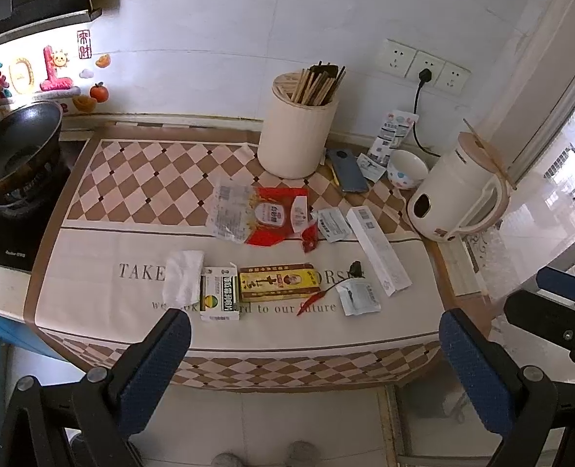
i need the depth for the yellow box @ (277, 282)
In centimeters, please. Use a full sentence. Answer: The yellow box @ (277, 282) has a depth from the camera of 53.0cm.
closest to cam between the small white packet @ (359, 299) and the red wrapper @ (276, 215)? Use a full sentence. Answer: Of the small white packet @ (359, 299) and the red wrapper @ (276, 215), the lower depth value goes to the small white packet.
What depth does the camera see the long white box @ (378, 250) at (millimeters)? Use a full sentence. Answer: The long white box @ (378, 250) lies at roughly 590mm from the camera.
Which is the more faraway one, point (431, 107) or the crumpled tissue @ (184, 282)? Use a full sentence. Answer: Looking at point (431, 107) and the crumpled tissue @ (184, 282), the one further back is point (431, 107).
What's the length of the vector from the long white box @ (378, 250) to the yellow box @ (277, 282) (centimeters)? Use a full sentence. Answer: Measured point to point, the long white box @ (378, 250) and the yellow box @ (277, 282) are 22.1cm apart.
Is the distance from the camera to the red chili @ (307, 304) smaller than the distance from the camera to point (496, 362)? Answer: No.
